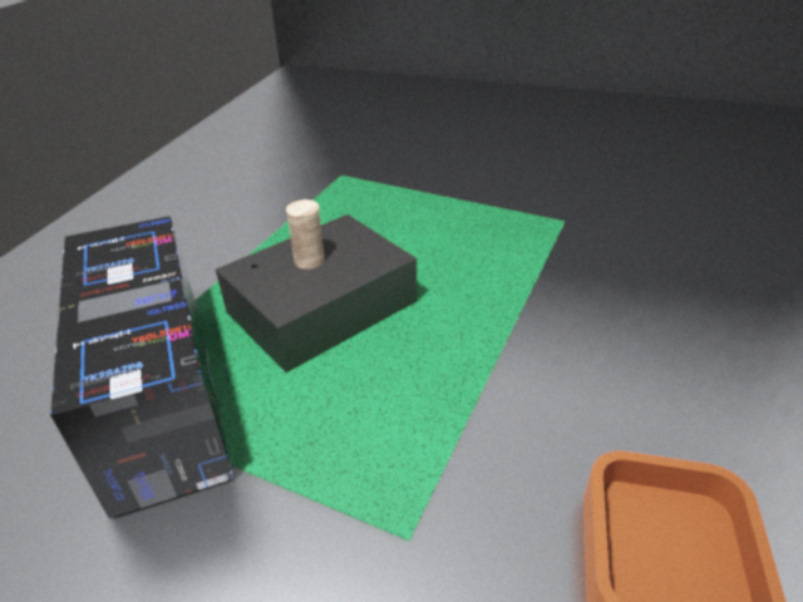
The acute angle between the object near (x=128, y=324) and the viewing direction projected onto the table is 21 deg.
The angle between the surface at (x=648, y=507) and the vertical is 90 deg.
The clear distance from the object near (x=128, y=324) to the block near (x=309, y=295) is 2.0 cm.
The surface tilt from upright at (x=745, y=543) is 0 deg.
